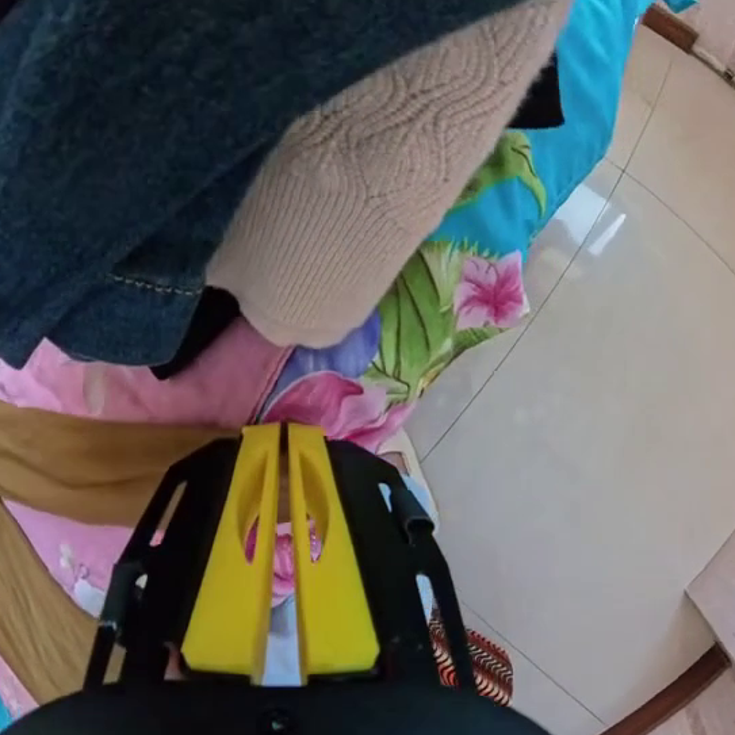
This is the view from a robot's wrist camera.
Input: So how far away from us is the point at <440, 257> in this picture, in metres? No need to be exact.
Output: 0.23 metres
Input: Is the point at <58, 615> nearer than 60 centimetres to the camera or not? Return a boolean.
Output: true
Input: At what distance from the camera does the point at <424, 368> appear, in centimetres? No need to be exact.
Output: 26 centimetres
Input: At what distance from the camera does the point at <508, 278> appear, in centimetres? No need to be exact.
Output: 26 centimetres
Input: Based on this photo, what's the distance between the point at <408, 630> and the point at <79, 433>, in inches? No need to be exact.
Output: 11 inches
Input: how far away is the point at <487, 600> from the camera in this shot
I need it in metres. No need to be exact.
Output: 0.87 metres
